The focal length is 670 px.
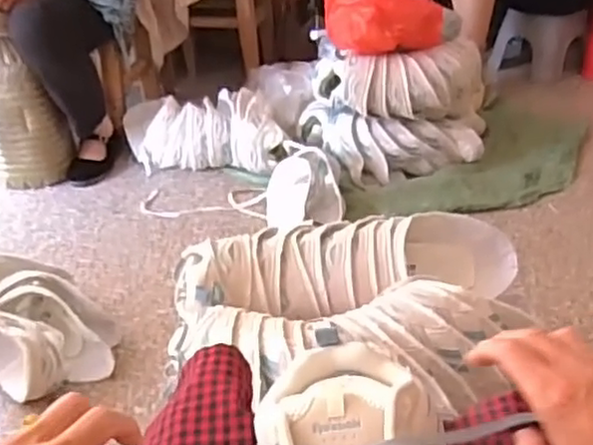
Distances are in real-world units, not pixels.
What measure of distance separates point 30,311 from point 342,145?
2.510ft

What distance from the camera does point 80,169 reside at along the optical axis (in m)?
1.695

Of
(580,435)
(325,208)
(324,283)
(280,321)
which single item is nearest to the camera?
(580,435)

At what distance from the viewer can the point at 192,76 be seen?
2.214 m

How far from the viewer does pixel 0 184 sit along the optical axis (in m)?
1.673

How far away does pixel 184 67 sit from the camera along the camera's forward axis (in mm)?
2202

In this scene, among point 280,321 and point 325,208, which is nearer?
point 280,321

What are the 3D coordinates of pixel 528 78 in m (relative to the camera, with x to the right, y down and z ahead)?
(0.730, -0.448, 2.073)

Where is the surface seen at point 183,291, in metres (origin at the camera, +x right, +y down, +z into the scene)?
(-0.156, 0.099, 0.946)

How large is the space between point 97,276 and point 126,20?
2.166ft

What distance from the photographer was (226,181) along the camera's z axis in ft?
5.420

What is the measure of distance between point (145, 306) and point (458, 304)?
67.2cm

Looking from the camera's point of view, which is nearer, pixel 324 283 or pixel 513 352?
pixel 513 352

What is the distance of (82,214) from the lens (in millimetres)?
1566

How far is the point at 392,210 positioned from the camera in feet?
4.869

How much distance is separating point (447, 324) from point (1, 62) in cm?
117.0

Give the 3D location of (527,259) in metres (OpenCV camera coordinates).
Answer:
(0.473, 0.077, 1.323)

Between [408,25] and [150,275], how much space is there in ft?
2.459

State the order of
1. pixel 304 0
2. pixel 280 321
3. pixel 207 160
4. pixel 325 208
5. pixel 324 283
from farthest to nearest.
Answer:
pixel 304 0 > pixel 207 160 > pixel 325 208 > pixel 324 283 > pixel 280 321

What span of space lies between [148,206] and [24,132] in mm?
322

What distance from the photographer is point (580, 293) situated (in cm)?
123.1

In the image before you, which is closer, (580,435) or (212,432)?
(580,435)

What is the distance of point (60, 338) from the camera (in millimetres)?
1070
